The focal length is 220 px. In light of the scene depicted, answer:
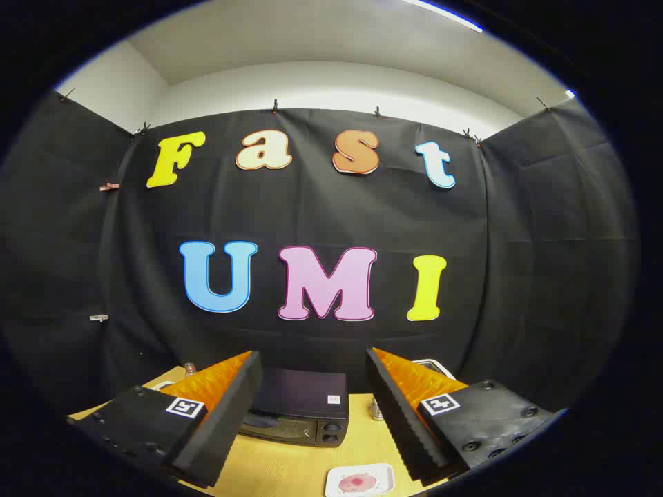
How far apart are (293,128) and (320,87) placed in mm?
382

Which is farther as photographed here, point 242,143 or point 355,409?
point 242,143

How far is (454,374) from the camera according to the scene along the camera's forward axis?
2.583 feet

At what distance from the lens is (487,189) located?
2.779 ft

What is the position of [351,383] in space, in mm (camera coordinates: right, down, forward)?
(94, 642, 760)

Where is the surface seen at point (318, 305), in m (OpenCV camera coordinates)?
(-0.046, 0.233, 0.772)

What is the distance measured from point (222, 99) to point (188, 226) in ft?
2.76

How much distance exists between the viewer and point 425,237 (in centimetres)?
81.5

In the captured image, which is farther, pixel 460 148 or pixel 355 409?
pixel 460 148

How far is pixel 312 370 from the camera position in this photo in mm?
756

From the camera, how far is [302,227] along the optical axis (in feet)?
2.60

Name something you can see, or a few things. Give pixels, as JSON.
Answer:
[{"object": "black toaster oven", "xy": [299, 407]}, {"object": "wooden table", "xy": [282, 469]}, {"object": "small white tray", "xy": [359, 480]}]

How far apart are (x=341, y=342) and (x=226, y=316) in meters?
0.46

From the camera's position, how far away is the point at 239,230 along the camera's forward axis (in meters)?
0.78

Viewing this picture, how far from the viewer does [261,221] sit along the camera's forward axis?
30.93 inches

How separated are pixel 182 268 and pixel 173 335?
1.213 ft

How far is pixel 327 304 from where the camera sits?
774mm
